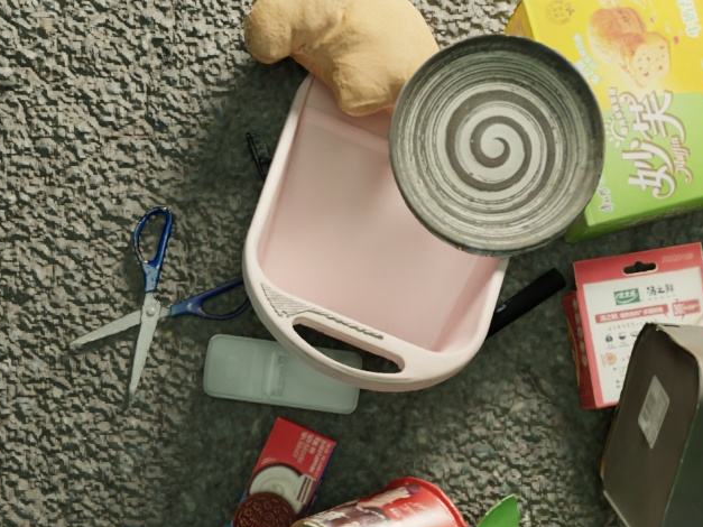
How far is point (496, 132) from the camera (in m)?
0.827
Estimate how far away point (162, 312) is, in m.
0.893
